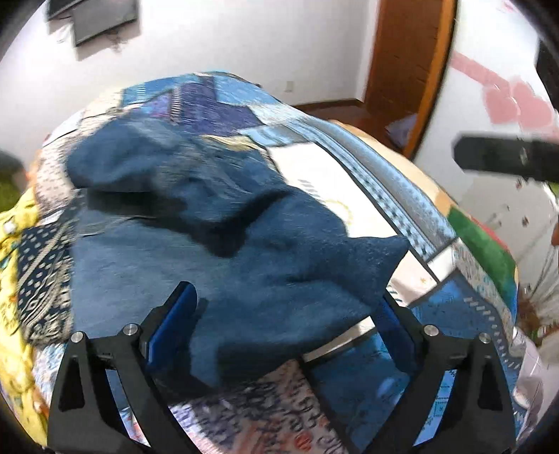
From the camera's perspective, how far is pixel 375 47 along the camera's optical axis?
1.331 m

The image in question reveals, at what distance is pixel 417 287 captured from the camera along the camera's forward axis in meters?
0.176

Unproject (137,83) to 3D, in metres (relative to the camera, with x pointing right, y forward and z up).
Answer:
(-0.835, 0.859, 0.839)

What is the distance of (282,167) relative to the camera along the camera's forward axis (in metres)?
0.295

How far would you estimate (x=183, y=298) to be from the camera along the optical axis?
0.096 metres

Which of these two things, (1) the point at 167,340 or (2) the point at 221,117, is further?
(2) the point at 221,117

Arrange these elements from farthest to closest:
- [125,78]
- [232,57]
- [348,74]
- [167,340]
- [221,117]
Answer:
1. [348,74]
2. [232,57]
3. [125,78]
4. [221,117]
5. [167,340]

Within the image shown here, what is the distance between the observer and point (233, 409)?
0.106 meters

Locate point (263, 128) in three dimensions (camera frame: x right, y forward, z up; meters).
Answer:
(-0.034, 0.418, 0.205)

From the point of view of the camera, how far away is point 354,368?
0.401ft

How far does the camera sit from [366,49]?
55.51 inches

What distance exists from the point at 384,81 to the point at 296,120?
1.745 meters

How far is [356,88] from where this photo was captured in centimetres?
178.6

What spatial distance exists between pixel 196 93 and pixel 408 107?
174.4 centimetres

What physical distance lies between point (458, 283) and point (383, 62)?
6.801 feet

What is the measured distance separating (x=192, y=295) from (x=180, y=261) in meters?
0.046

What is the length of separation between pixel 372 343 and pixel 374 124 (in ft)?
6.363

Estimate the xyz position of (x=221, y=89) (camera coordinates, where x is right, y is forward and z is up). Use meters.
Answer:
(-0.166, 0.512, 0.389)

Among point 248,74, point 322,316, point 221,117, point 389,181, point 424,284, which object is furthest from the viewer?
point 248,74

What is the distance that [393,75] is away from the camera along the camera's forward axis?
53.28 inches

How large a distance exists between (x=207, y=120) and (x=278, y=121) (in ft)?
0.515

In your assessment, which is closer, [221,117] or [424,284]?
[424,284]

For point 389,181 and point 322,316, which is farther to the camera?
point 389,181
